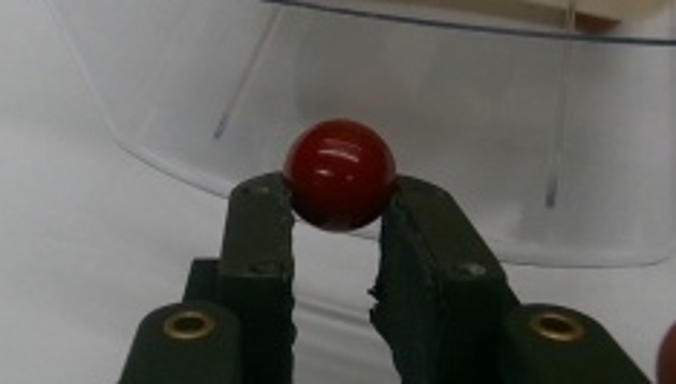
distance camera to pixel 56,293:
16.1 centimetres.
estimated depth of pixel 79,232:
17.0 centimetres.
distance from pixel 585,10 to pixel 284,368:
15.2 centimetres.
pixel 30,56 depth from viewpoint:
20.4 centimetres.
